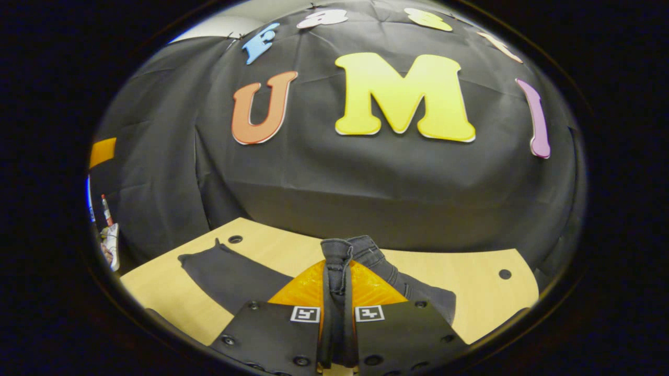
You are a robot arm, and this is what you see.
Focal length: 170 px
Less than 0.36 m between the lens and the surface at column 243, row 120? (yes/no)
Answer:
no
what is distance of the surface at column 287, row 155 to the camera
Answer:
0.517 m
